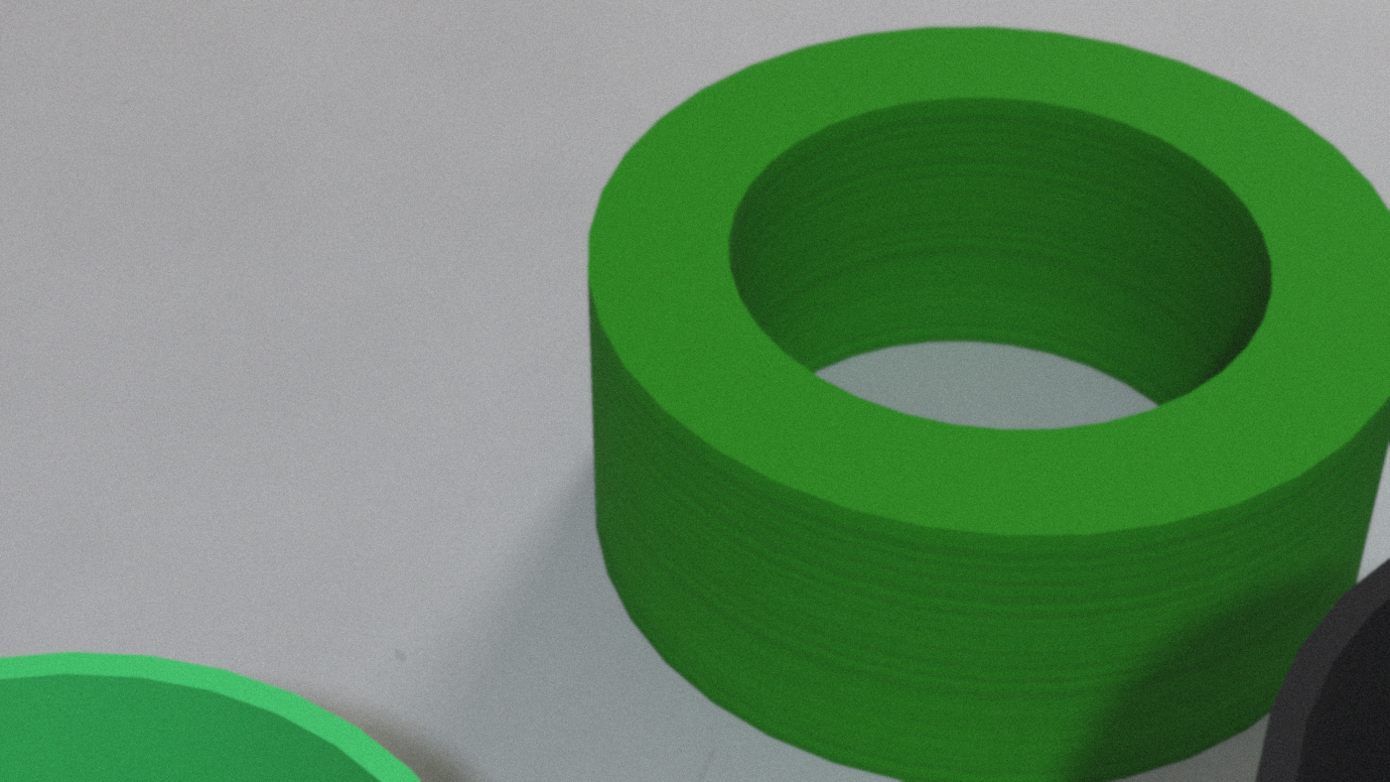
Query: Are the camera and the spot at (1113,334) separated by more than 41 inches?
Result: no
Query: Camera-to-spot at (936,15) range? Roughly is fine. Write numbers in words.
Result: twenty inches
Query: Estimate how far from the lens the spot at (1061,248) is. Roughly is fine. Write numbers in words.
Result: sixteen inches
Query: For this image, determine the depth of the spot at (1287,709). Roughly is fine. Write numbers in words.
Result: eight inches
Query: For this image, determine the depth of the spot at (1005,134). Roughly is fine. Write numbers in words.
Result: sixteen inches
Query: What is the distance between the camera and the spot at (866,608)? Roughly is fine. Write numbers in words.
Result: thirteen inches
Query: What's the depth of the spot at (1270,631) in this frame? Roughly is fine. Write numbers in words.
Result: fourteen inches
